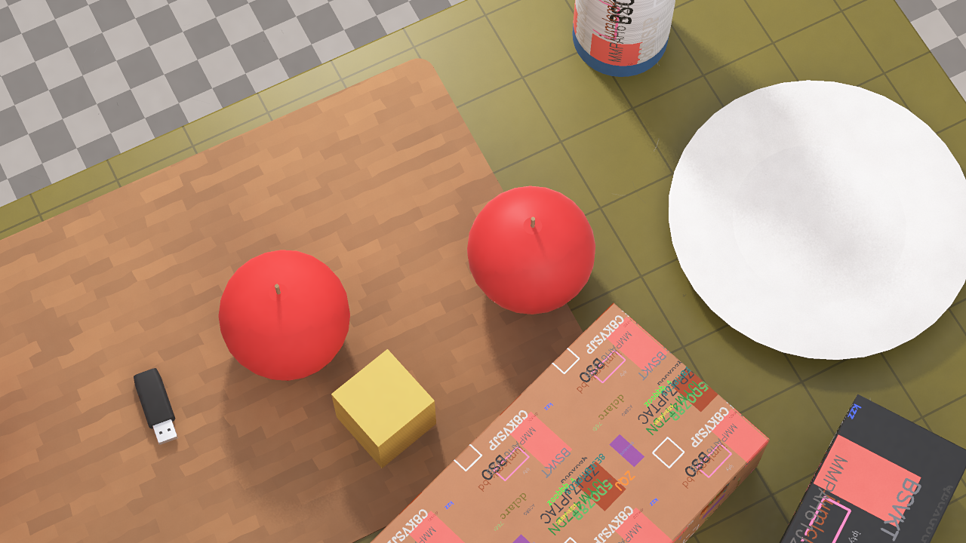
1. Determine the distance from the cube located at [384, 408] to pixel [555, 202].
They're about 6.4 inches apart.
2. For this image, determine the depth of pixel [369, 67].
Close to 48.9 inches.
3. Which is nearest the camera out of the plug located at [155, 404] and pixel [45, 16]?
Looks like the plug located at [155, 404].
